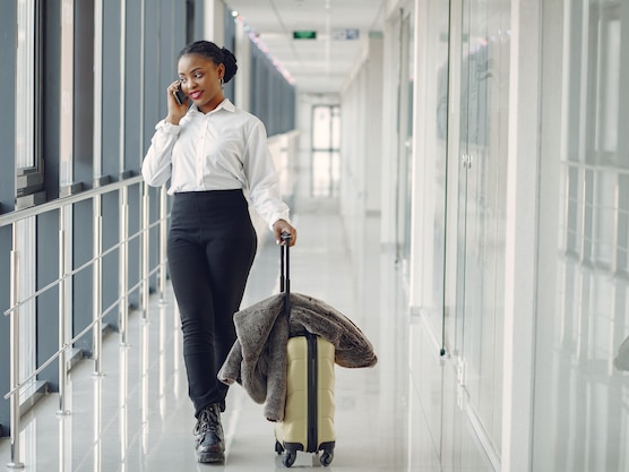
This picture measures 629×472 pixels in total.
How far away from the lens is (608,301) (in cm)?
287

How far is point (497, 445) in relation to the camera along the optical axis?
4295 millimetres

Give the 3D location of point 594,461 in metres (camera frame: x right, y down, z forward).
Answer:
(0.74, 0.60, 2.98)

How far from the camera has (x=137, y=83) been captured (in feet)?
26.8

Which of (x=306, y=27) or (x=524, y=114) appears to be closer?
(x=524, y=114)

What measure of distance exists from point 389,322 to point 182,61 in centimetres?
367

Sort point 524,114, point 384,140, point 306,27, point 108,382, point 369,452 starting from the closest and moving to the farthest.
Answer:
point 524,114
point 369,452
point 108,382
point 384,140
point 306,27

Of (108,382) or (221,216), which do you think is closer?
(221,216)

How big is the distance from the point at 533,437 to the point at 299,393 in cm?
85

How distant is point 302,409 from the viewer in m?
4.11

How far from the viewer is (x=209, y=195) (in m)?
4.24

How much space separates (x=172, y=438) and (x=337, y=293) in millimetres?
4194

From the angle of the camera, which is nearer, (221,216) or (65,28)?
(221,216)

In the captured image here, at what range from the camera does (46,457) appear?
429 centimetres

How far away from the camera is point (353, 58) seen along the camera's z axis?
72.0ft

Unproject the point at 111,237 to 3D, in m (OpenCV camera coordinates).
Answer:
(-1.35, 0.01, 7.42)

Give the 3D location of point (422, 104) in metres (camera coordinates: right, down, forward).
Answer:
(0.76, -0.92, 7.89)

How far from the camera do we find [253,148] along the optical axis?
4.33m

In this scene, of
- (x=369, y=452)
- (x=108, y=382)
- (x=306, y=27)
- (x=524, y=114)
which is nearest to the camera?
(x=524, y=114)

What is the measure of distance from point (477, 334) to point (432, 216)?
7.96 ft

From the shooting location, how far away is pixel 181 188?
4.30 meters

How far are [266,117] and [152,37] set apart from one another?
13.9m

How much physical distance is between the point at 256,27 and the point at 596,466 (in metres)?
13.3
